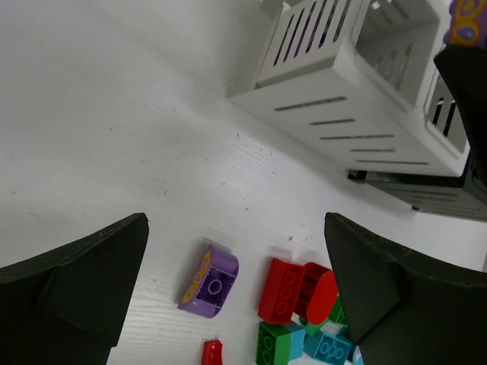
[request] If you covered the half of the photo that does show the part of the end white slotted bin @ 345,79, which half would stay visible, left or right?
[reply] left
[request] Do you disagree or agree: the gripper isn't to the right of the red lego @ 284,277 in the wrist camera image.
[reply] agree
